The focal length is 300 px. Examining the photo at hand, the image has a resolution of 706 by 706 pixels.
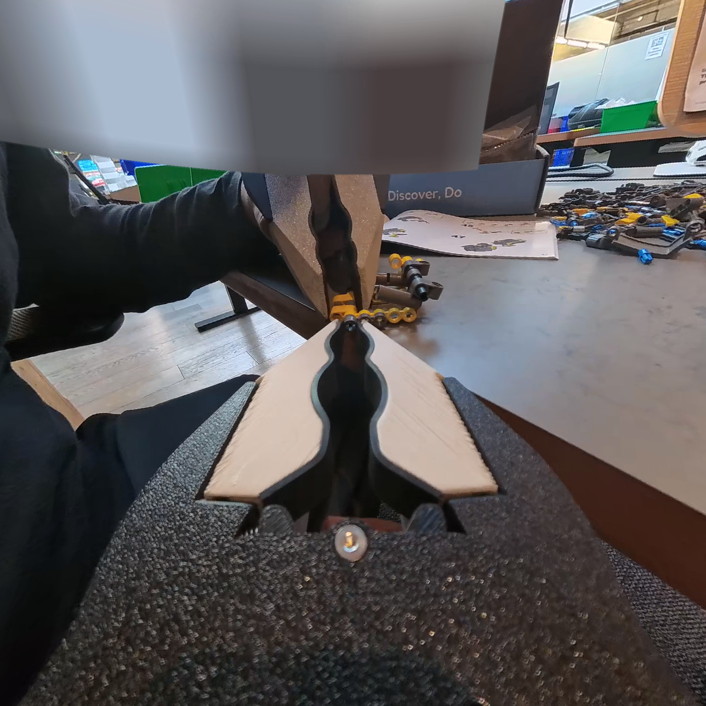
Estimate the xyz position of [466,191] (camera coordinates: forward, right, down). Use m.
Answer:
(0.354, 0.136, -0.194)

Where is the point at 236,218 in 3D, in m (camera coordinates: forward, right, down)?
(0.268, -0.106, -0.122)

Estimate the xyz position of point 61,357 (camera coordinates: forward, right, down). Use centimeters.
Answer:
(166.4, -163.5, 2.8)

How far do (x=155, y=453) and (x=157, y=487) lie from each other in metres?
0.171

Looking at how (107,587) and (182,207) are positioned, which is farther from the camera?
(182,207)

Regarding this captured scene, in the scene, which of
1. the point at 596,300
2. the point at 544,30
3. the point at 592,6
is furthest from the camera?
the point at 592,6

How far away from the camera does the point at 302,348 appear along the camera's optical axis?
0.366 ft

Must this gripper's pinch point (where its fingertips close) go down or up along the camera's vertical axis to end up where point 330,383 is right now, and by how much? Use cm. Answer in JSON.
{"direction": "down", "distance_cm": 2.5}

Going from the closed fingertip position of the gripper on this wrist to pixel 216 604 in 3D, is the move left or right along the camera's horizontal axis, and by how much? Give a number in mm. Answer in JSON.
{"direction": "left", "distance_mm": 20}

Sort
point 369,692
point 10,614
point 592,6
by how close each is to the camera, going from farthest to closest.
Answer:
point 592,6
point 10,614
point 369,692

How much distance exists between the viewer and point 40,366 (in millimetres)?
1604

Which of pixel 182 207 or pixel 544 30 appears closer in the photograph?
pixel 182 207

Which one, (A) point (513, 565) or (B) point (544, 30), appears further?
(B) point (544, 30)

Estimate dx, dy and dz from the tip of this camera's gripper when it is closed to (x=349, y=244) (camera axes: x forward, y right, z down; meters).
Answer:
(0.021, -0.002, -0.049)

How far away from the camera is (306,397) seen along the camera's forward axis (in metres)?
0.089

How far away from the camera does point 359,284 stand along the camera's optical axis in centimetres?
16.7

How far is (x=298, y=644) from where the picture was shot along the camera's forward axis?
0.041 m

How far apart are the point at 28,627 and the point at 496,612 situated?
0.144 m

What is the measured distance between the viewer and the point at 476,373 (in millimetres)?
123

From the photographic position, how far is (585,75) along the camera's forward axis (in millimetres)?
4138

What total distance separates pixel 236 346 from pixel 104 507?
4.874 ft

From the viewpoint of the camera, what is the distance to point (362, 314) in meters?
0.160

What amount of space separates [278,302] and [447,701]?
0.758 feet

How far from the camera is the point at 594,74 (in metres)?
4.107

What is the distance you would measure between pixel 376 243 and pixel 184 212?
203 mm

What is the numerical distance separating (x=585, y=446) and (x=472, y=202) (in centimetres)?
35.0

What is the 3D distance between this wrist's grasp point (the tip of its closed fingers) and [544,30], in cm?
39.4
